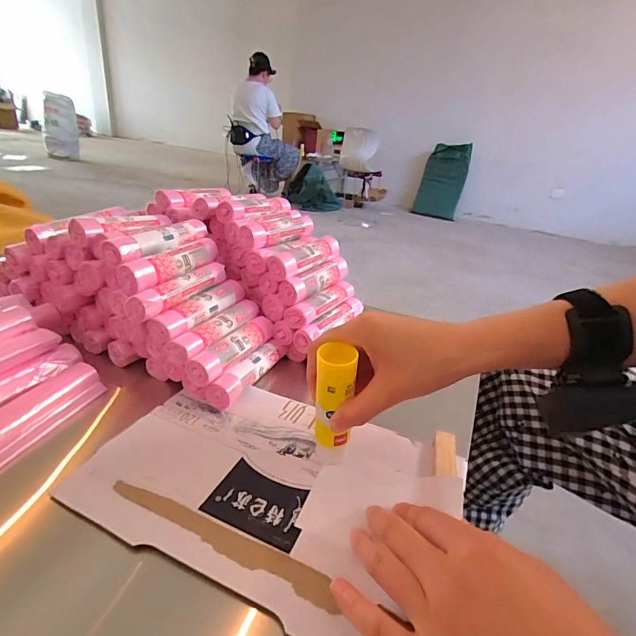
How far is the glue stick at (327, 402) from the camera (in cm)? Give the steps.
Opposite edges: (337, 342), (334, 463)
True span ≈ 9.5 cm
Span in the image = √((337 − 334)² + (463 − 342)²) = 121 px
Focal length ≈ 390 px
Depth = focal length × true span ÷ span in the image = 390 × 9.5 ÷ 121 = 30.6 cm
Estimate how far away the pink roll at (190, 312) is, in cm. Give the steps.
Opposite edges: (148, 337), (240, 284)
True span ≈ 11.4 cm
Span in the image = √((240 − 148)² + (337 − 284)²) = 106 px
Depth = focal length × true span ÷ span in the image = 390 × 11.4 ÷ 106 = 41.9 cm
